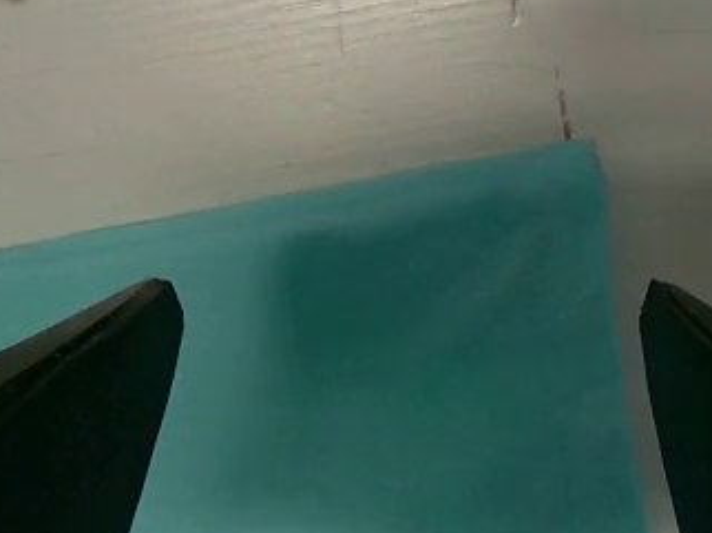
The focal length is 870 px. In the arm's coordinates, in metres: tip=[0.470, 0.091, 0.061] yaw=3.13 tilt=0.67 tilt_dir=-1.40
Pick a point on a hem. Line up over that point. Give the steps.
Hem: at (489, 308)
Going straight down, the gripper lands at: (448, 231)
Offset right in the image ≈ 0.009 m
Offset up in the image ≈ -0.018 m
Image right, in the arm's axes = (cos(yaw), sin(yaw)) = (cos(3.13), sin(3.13)) = (-1.000, 0.012)
Image up, in the arm's axes = (-sin(yaw), cos(yaw)) = (-0.012, -1.000)
Move = offset right · image right + offset up · image up = 0.009 · (-1.000, 0.012) + (-0.018) · (-0.012, -1.000) = (-0.009, 0.018) m
New position = tip + move = (0.470, 0.091) + (-0.009, 0.018) = (0.461, 0.109) m
Length of the move = √((-0.009)² + 0.018²) = 0.02012 m
Lined up before the move (within 0.02 m)? 0.02012 ≥ 0.02, so no
